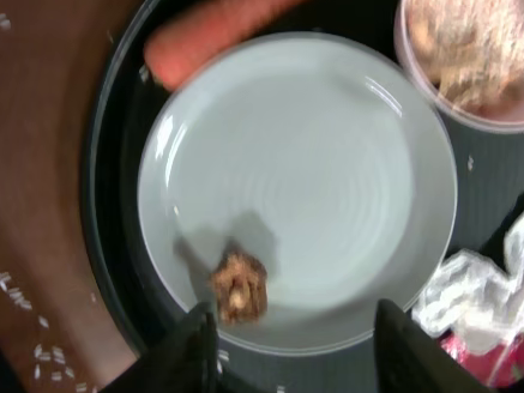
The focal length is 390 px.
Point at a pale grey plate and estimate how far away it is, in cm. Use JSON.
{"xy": [297, 170], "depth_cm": 24.4}
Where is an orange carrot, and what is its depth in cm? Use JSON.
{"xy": [238, 20], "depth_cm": 21.1}
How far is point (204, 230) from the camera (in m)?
0.24
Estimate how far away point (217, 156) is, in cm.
23.8
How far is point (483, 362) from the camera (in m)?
0.26
